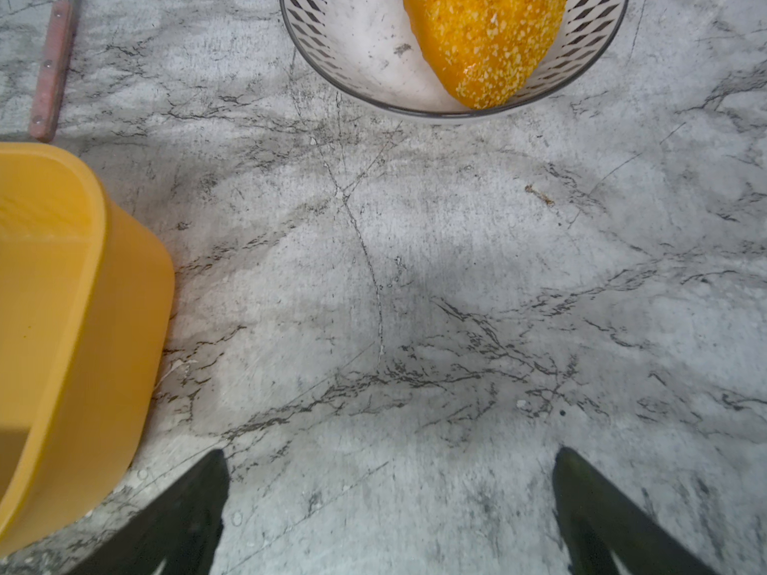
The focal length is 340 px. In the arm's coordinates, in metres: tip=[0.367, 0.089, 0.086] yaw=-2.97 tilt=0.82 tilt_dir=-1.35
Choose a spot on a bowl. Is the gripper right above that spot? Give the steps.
Bowl: at (319, 46)
Spot straight below the gripper: (401, 449)
Error right in the image: about -0.050 m
Error up in the image: about 0.218 m
Image right, in the arm's axes = (cos(yaw), sin(yaw)) = (cos(-2.97), sin(-2.97)) = (-0.985, -0.171)
Image up, in the arm's axes = (-sin(yaw), cos(yaw)) = (0.171, -0.985)
Move = error right * image right + error up * image up = -0.050 * (-0.985, -0.171) + 0.218 * (0.171, -0.985) = (0.087, -0.206) m
New position = tip + move = (0.367, 0.089) + (0.087, -0.206) = (0.454, -0.117) m
Length of the move = sqrt(0.087^2 + (-0.206)^2) = 0.224 m
Lined up (within 0.02 m)? 0.224 >= 0.02, so no
